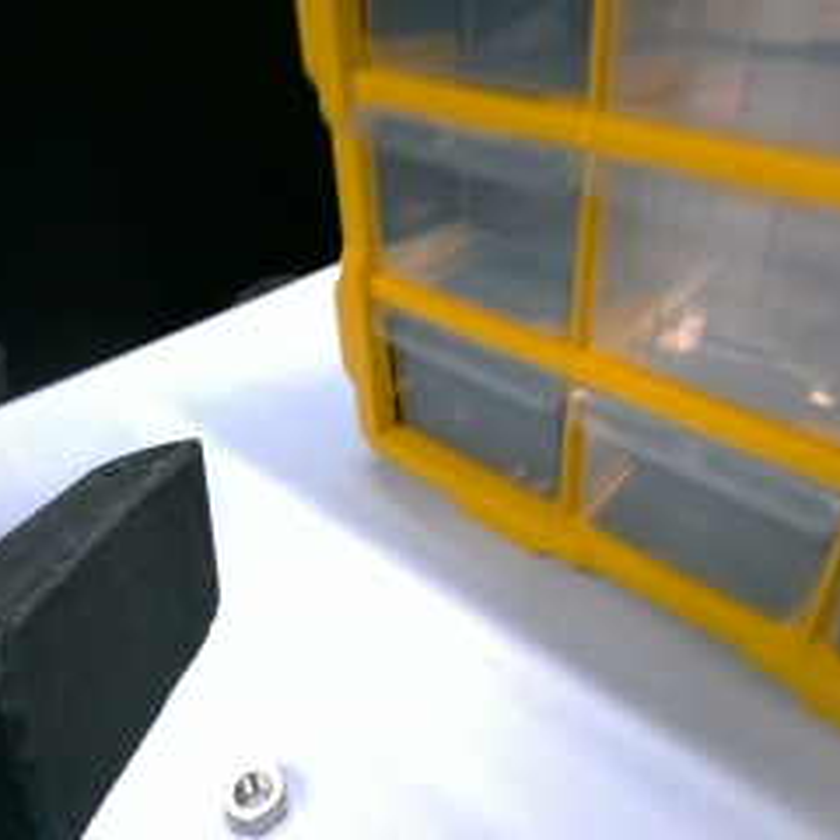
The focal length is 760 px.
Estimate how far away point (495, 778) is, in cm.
29.0
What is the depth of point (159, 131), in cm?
131.9
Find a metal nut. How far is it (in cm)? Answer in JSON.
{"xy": [257, 806], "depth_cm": 28.4}
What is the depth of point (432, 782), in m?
0.290
